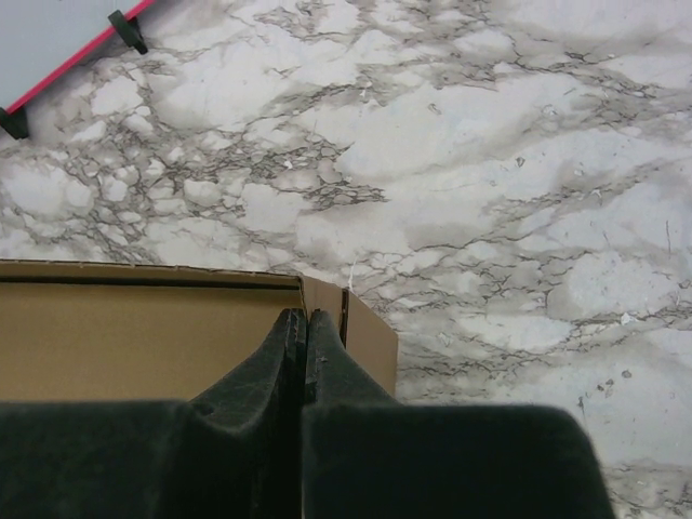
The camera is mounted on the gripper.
Comparing how far the surface at (543, 278) and the surface at (54, 210) are from the camera, the nearer is the surface at (543, 278).
In this image, the surface at (507, 391) is behind the surface at (320, 378) by roughly 24.7 cm.
The camera sees the surface at (42, 310) at a depth of 21.3 cm.
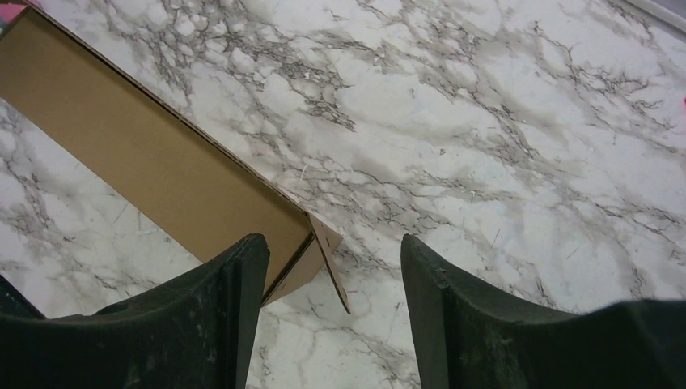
The camera sees the surface at (405, 321) at a depth of 36.9 cm.
